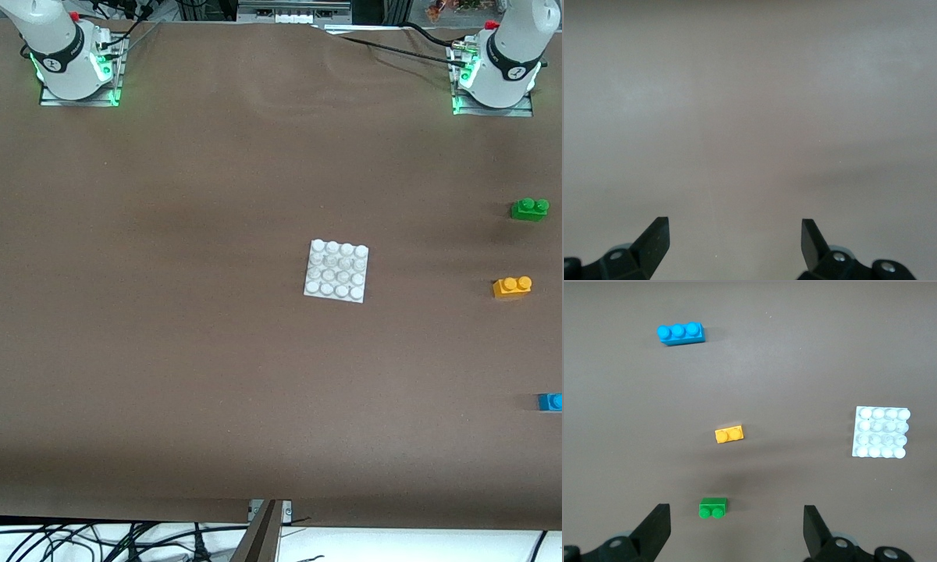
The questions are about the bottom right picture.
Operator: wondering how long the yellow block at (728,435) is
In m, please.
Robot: Roughly 0.064 m
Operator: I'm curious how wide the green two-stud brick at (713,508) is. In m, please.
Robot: Roughly 0.067 m
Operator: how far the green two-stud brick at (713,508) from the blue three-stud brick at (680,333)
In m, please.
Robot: Roughly 0.415 m
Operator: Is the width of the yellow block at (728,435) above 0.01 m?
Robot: Yes
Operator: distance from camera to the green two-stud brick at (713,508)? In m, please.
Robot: Roughly 0.555 m
